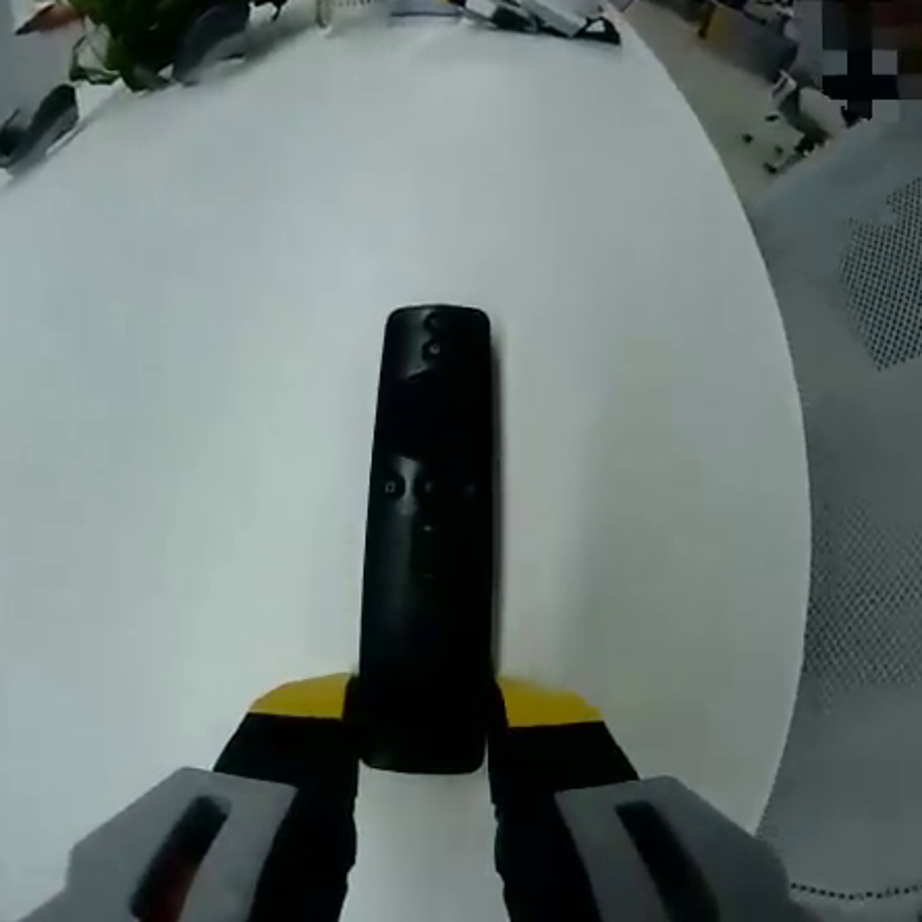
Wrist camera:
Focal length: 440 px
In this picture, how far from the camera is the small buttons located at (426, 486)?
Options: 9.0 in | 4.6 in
4.6 in
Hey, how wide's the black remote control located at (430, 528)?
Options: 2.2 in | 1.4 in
1.4 in
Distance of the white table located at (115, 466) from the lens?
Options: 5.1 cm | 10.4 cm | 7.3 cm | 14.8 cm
14.8 cm
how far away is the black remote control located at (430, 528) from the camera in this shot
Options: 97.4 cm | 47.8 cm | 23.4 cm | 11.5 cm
11.5 cm
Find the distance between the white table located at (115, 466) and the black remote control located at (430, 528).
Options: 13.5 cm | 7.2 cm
13.5 cm
